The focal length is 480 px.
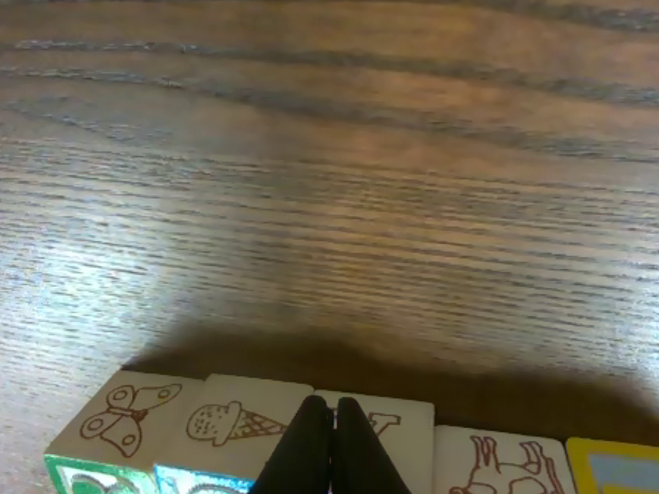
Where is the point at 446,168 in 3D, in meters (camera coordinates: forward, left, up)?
(0.094, -0.023, 0.015)

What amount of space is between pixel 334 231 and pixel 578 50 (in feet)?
0.18

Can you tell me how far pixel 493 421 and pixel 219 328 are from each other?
7.3cm

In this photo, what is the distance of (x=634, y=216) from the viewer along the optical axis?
0.296ft

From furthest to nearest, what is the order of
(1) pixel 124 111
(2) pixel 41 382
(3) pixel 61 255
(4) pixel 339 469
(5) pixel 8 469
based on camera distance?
(5) pixel 8 469 → (2) pixel 41 382 → (3) pixel 61 255 → (1) pixel 124 111 → (4) pixel 339 469

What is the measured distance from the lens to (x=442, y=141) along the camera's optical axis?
92 mm

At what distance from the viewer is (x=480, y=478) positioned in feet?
0.34

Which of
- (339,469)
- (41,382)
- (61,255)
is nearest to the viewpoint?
(339,469)

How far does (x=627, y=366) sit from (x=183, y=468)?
0.327 ft

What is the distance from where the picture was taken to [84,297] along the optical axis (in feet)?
0.42

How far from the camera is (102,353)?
0.449 ft

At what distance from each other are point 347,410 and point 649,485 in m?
0.07

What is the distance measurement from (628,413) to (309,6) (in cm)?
11.2

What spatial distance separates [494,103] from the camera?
8.7cm

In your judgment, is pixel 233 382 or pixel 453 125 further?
pixel 233 382

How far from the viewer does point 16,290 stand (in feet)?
0.44

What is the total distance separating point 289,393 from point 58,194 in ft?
0.25

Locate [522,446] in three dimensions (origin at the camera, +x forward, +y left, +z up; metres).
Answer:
(0.110, -0.045, -0.046)

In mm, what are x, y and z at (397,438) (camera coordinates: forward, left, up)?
(108, -16, -44)

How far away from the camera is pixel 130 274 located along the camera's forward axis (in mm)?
122

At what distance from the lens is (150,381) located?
0.432 ft

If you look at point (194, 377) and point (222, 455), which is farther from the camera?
point (194, 377)

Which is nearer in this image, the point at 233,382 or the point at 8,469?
the point at 233,382
